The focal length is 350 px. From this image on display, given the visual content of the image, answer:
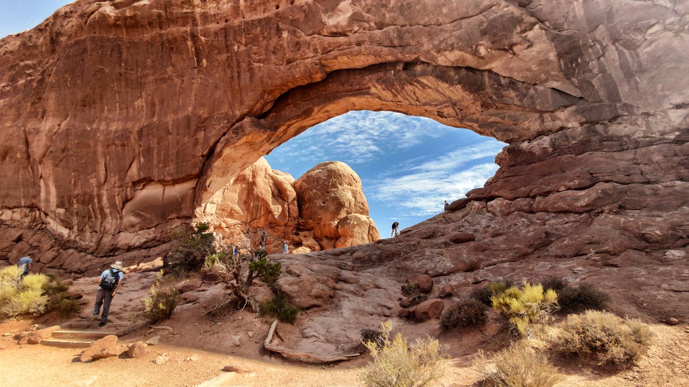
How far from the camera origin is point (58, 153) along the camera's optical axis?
16.8m

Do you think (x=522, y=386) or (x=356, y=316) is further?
(x=356, y=316)

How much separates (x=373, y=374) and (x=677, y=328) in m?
5.38

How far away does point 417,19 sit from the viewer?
15312mm

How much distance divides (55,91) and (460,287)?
67.3 ft

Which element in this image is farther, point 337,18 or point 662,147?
point 337,18

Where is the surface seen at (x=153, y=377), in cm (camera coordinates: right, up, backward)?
(-334, -322, -606)

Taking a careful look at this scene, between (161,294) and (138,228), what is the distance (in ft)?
30.9

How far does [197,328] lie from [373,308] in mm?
4827

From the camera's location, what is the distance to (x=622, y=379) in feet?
15.8

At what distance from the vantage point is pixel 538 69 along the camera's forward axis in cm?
1441

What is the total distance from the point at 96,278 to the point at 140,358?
8549mm

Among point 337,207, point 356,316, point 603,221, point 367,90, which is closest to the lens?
point 356,316

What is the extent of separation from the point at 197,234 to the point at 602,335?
1321 cm

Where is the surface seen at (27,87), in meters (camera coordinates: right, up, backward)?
(-15.71, 5.24, -17.20)

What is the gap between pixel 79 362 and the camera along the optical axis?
6.65 meters

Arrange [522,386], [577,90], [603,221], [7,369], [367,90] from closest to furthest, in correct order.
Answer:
[522,386]
[7,369]
[603,221]
[577,90]
[367,90]

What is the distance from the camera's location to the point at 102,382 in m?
5.78

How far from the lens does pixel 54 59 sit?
1730cm

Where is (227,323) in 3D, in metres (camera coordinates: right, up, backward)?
(-2.86, -3.19, -8.52)

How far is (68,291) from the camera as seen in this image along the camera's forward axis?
10172mm

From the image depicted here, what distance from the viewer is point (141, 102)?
17328 mm
